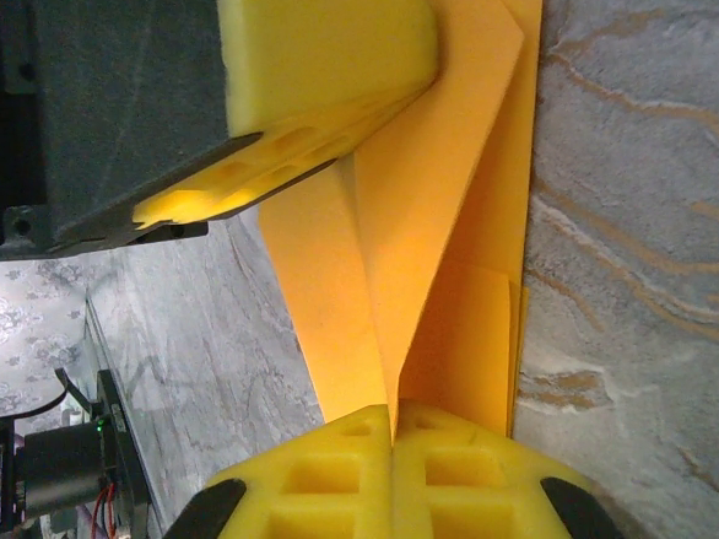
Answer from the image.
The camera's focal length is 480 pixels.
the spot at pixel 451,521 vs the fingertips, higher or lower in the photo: lower
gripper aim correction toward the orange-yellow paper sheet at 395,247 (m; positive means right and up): [0.001, 0.029]
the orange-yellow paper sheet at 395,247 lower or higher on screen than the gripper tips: higher
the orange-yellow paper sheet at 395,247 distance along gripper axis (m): 0.020
